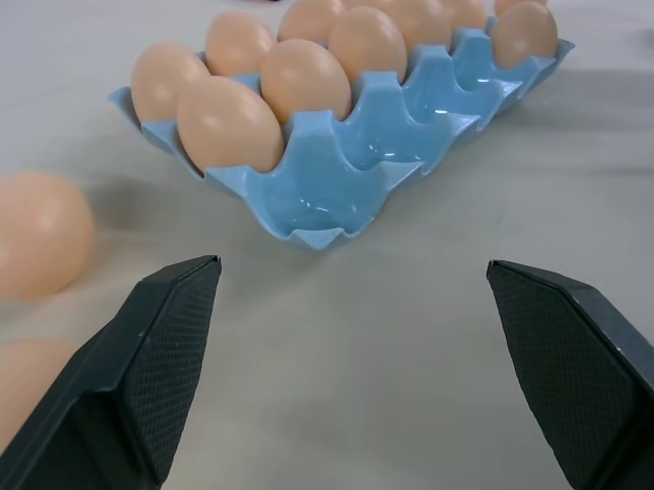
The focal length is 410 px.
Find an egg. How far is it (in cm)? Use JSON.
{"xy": [167, 65], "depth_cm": 19.1}
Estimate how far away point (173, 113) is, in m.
0.19
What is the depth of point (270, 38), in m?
0.21
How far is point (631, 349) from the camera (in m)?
0.06
